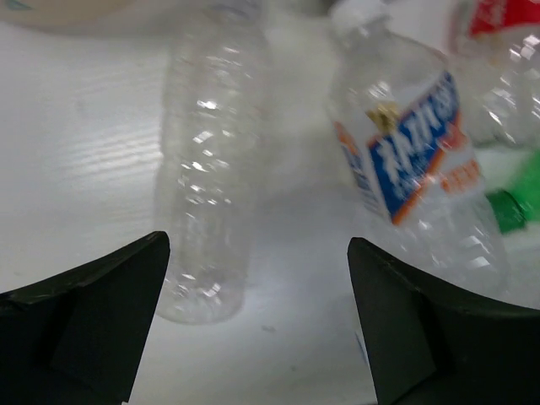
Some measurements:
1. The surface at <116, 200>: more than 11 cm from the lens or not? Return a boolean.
True
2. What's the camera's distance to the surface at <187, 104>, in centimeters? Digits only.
22.9
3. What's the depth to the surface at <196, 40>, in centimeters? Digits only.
22.3
